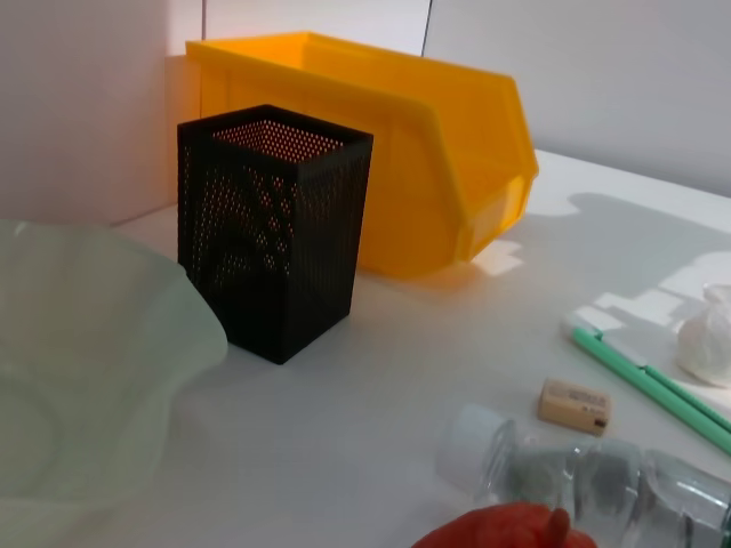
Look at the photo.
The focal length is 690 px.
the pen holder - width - 0.099 m
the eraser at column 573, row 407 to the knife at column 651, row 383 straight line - 0.059 m
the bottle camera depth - 0.247 m
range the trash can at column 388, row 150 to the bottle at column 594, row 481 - 0.234 m
